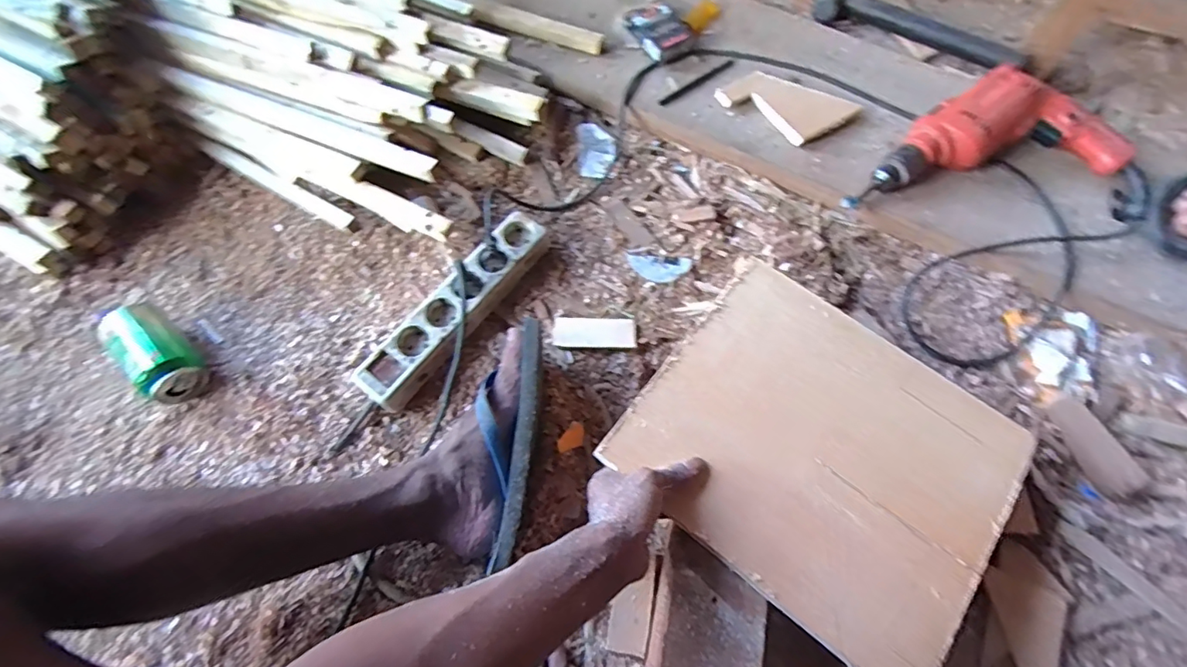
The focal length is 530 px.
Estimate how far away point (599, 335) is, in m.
0.615
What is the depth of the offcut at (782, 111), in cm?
70.0
